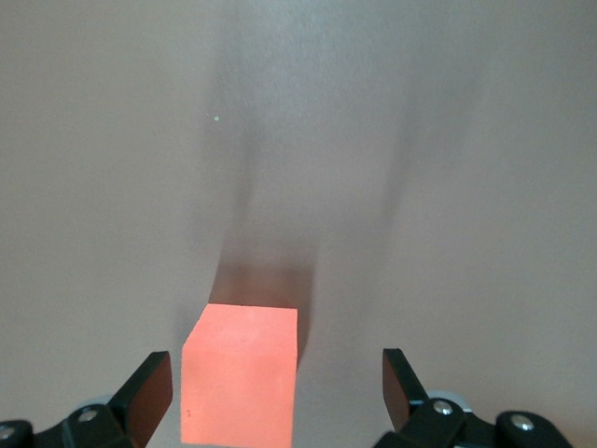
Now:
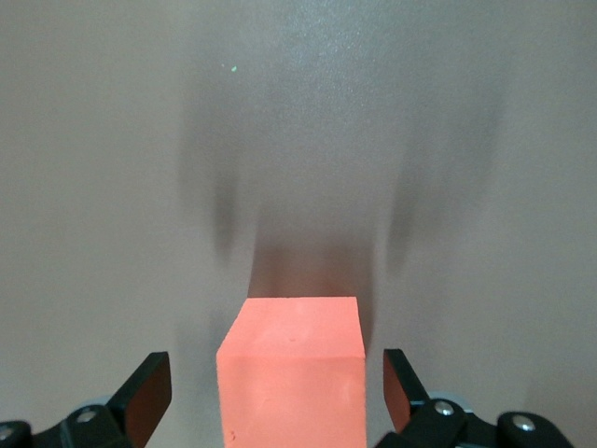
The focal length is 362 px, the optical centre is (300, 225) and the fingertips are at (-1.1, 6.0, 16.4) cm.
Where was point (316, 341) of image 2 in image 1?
[261, 342]
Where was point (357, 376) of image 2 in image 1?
[290, 372]
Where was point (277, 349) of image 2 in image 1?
[230, 347]
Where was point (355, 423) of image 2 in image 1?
[285, 408]
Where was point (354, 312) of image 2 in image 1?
[293, 321]
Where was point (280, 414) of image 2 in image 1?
[228, 398]
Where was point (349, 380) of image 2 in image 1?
[283, 374]
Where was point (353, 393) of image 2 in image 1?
[285, 384]
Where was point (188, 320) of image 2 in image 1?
[161, 319]
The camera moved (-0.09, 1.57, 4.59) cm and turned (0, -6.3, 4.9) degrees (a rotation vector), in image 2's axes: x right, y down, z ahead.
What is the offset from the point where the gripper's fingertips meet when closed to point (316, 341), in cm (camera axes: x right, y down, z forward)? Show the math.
Same point in image 1: (261, 342)
Lens distortion: small
Without the rotation = (261, 342) rotated by (0, 6.3, -4.9) degrees = (311, 343)
Parallax in x = 311 - 316 = -5 px, too small to triangulate
Depth by eye ~ 15.7 cm
Right of the camera = (x - centre x) * depth / focal length = (316 - 300) * 15.7 / 362 = 0.7 cm
Down from the camera = (y - centre y) * depth / focal length = (341 - 225) * 15.7 / 362 = 5.0 cm
From the fingertips = (right, down, depth) - fingertips = (0.7, 5.0, 15.7) - (-1.1, 6.0, 16.4) = (1.8, -1.0, -0.7) cm
Between the fingers? yes
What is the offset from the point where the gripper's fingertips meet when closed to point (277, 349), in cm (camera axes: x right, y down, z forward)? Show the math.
Same point in image 1: (230, 347)
Lens distortion: small
Without the rotation = (230, 347) rotated by (0, 6.3, -4.9) degrees = (281, 349)
Parallax in x = 281 - 277 = 4 px, too small to triangulate
Depth by eye ~ 15.0 cm
Right of the camera = (x - centre x) * depth / focal length = (277 - 300) * 15.0 / 362 = -1.0 cm
Down from the camera = (y - centre y) * depth / focal length = (349 - 225) * 15.0 / 362 = 5.1 cm
From the fingertips = (right, down, depth) - fingertips = (-1.0, 5.1, 15.0) - (-1.1, 6.0, 16.4) = (0.1, -0.9, -1.4) cm
Between the fingers? yes
